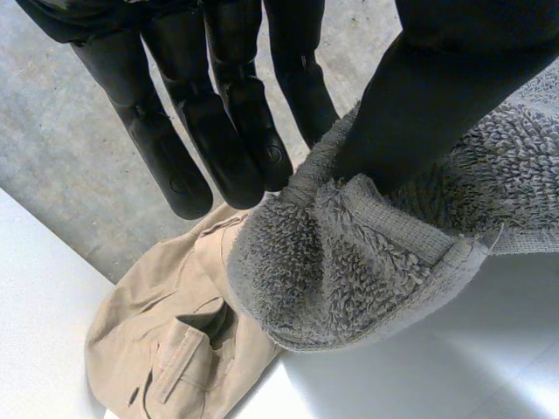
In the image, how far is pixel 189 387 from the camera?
261 millimetres

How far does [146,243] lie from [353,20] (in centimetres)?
57.3

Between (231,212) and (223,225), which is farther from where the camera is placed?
(231,212)

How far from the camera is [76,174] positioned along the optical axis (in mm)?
595

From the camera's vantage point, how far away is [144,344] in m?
0.372

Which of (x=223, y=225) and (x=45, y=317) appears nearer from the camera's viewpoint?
(x=223, y=225)

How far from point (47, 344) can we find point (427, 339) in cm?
45.7

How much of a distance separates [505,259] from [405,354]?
8.6 cm

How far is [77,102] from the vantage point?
568 mm

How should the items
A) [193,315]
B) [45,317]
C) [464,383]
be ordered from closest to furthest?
1. [464,383]
2. [193,315]
3. [45,317]

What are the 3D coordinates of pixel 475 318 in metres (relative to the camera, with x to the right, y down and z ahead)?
(0.115, 0.062, 0.200)

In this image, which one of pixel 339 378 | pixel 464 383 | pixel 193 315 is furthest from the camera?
pixel 193 315

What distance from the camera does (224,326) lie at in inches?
13.07

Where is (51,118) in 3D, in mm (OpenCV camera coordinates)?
(-381, -157, 565)

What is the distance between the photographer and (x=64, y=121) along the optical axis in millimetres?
570

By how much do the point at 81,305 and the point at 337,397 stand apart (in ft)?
1.538

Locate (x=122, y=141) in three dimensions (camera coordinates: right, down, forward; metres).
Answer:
(-0.277, -0.124, 0.599)

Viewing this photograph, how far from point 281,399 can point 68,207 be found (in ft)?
1.776

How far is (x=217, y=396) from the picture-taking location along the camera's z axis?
264 millimetres

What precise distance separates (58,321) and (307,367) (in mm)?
398

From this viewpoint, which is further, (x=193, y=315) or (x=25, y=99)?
(x=25, y=99)

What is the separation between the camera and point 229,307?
1.106 ft

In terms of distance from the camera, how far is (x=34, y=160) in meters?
0.575
